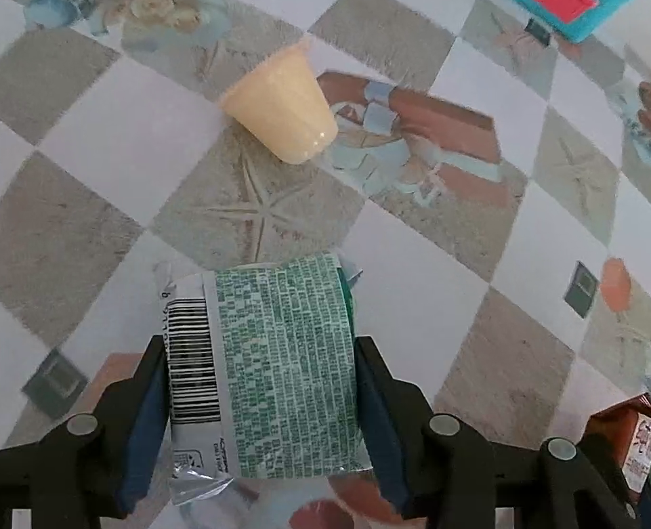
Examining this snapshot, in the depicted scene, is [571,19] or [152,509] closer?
[152,509]

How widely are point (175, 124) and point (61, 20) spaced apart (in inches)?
3.97

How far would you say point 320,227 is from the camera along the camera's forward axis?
6.46 inches

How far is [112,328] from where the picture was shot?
13.9 cm

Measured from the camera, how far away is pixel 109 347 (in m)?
0.137

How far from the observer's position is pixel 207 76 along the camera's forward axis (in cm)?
16.8

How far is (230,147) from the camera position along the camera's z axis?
163mm

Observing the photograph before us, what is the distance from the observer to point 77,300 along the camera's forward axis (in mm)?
137

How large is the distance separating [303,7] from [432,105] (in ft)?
0.277

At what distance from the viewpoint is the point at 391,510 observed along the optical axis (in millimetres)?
147

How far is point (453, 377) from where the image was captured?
16.3 centimetres

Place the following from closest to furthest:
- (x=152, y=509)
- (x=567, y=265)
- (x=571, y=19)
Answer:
(x=152, y=509)
(x=567, y=265)
(x=571, y=19)

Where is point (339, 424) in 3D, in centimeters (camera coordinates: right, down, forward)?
(0.5, 4.2, 10.3)

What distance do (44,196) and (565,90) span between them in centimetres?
29.5

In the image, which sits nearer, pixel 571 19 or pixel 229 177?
pixel 229 177

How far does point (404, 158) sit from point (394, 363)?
0.087 m

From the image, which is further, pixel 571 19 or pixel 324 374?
pixel 571 19

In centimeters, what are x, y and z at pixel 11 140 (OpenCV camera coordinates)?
(-13.9, -5.5, 14.2)

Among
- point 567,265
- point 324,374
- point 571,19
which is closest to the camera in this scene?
point 324,374

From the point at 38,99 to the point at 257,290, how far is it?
0.479 feet

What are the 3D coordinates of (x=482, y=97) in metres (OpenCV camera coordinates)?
(0.086, -0.086, 0.198)

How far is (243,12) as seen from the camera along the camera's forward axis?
0.590 ft

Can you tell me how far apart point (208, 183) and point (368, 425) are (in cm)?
11.0
